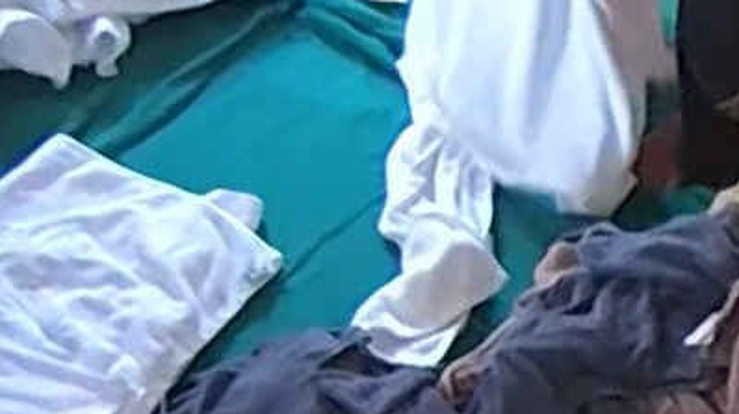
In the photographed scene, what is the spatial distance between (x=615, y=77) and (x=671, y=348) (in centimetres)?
44.1

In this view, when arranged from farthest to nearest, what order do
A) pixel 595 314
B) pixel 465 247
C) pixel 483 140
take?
pixel 483 140 > pixel 465 247 > pixel 595 314

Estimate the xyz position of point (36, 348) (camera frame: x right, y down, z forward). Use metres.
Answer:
(-0.353, 0.149, 1.252)

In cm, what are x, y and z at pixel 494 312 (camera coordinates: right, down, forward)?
(13.3, 11.2, 126.6)

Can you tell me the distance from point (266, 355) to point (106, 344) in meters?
0.179

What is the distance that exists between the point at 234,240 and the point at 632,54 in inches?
21.88

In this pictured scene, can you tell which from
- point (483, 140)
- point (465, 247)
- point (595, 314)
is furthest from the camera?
point (483, 140)

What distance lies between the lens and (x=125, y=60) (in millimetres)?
1678

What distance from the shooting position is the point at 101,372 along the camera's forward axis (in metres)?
1.225

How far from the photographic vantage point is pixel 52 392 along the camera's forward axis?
119.5 cm

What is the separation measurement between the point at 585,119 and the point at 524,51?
0.407 feet

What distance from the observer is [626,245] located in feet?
3.788

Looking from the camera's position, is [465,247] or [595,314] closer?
[595,314]

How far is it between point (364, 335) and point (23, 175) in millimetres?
551

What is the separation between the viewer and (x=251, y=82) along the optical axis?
1.674 metres

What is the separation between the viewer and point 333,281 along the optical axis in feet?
4.476

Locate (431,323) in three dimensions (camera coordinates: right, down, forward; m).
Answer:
(0.068, 0.127, 1.295)

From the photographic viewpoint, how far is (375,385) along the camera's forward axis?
1124mm

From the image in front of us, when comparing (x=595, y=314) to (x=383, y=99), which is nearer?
(x=595, y=314)

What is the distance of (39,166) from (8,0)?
302 mm

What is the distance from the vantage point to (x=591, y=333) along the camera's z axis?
1.079 meters

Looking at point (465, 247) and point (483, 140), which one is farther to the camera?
point (483, 140)

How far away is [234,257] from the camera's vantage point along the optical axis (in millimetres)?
1358
